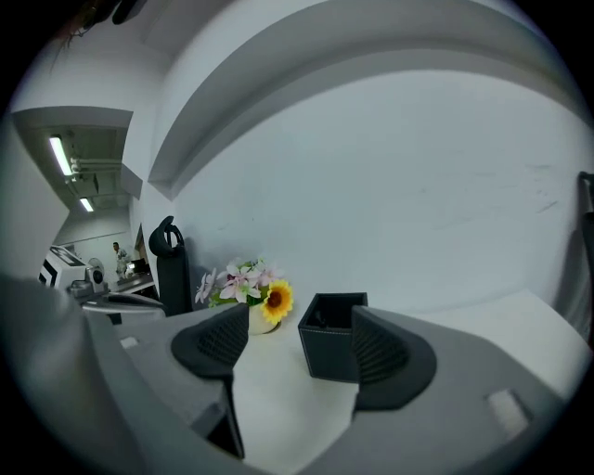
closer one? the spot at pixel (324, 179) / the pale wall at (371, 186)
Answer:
The pale wall at (371, 186) is nearer.
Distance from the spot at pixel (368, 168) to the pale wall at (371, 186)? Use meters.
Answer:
It's about 0.039 m.
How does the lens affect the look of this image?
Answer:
Strong fisheye distortion with dark corners
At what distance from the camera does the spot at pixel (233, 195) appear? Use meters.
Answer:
It's roughly 0.433 m from the lens.
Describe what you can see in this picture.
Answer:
A gripper with two dark ribbed fingers is open over a white surface holding a square black container and a pot of pink flowers with a sunflower, with a pale wall behind and a room visible to the left.
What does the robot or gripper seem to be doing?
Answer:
Possibly reaching toward items on a table
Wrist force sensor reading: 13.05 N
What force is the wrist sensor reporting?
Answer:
13.05 N
